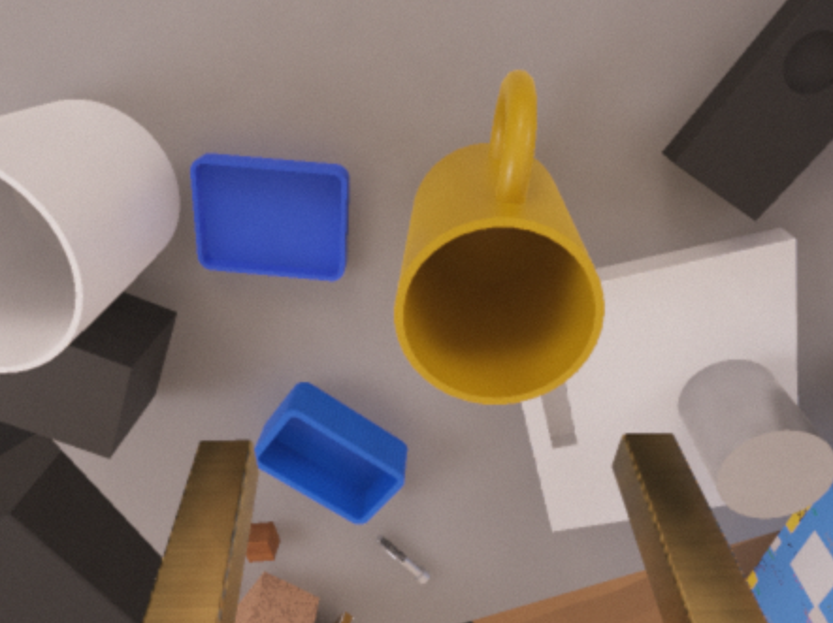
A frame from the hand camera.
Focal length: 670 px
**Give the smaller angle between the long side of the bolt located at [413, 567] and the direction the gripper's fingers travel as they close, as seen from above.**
48 degrees

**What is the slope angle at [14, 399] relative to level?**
0 degrees

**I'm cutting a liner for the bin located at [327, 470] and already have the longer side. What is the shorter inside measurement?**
4 cm

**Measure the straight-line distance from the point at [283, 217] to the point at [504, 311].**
11 cm

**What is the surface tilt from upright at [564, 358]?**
1 degree

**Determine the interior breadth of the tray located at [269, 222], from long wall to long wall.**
5 cm

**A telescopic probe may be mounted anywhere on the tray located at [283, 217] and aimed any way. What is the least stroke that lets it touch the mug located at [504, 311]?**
3 cm

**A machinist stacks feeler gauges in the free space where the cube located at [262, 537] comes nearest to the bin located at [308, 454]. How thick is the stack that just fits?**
6 cm

